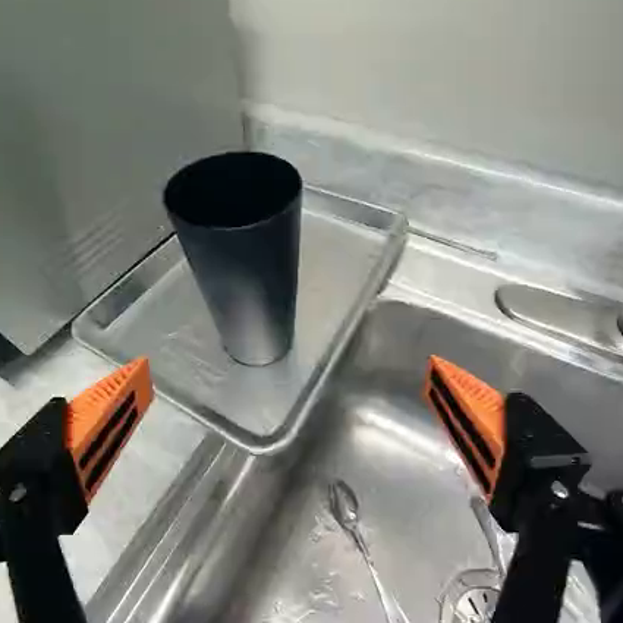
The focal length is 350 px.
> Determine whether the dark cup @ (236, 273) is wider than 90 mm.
No.
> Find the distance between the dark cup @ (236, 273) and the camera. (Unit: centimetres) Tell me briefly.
The dark cup @ (236, 273) is at a depth of 22.1 cm.
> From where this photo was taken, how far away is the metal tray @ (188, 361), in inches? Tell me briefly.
The camera is separated from the metal tray @ (188, 361) by 12.7 in.
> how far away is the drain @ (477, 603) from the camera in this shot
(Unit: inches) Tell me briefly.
The camera is separated from the drain @ (477, 603) by 14.7 in.
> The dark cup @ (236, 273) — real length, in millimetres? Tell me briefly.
The longest side of the dark cup @ (236, 273) is approximately 159 mm.
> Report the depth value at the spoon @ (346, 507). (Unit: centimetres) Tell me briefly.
The camera is separated from the spoon @ (346, 507) by 42.3 cm.
